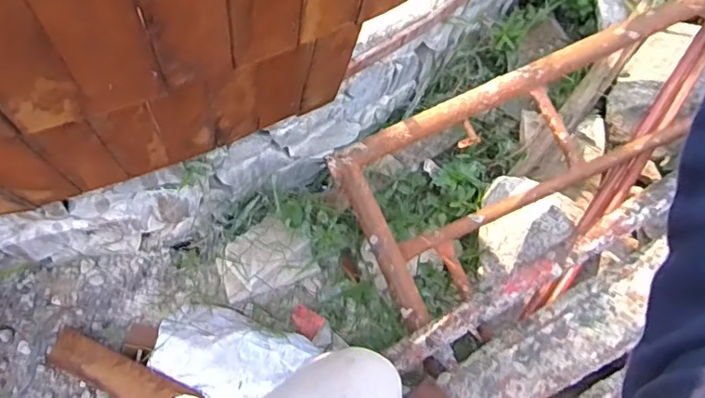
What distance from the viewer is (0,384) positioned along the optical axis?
1042 mm

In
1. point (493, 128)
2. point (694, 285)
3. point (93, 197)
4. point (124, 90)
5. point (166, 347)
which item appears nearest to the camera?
point (694, 285)

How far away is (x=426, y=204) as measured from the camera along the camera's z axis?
3.925 ft

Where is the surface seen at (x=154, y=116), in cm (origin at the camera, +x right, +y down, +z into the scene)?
(-27.0, -11.2, 70.9)

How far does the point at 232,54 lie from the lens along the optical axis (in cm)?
57.5

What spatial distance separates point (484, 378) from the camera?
0.820m

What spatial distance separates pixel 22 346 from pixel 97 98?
80.7 cm

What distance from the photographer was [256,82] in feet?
2.477

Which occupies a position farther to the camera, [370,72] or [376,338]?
[376,338]

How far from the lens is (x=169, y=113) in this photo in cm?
72.1

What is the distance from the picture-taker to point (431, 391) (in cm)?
78.4

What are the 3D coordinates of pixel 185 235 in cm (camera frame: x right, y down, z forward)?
(-38.1, 8.3, 118.6)

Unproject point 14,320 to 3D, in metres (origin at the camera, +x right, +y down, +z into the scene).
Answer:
(-0.723, 0.259, 1.074)

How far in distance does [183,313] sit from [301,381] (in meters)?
0.499

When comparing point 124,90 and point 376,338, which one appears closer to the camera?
point 124,90

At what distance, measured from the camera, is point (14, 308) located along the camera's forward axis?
1.076 meters

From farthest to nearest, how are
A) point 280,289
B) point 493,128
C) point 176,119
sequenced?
point 493,128 → point 280,289 → point 176,119

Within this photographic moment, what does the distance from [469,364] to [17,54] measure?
708 millimetres

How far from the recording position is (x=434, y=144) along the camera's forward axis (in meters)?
1.282

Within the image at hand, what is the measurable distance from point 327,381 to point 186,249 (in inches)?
24.66

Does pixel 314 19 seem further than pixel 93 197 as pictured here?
No

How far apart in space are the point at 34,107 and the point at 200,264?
27.48 inches

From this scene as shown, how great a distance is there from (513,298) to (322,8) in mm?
515
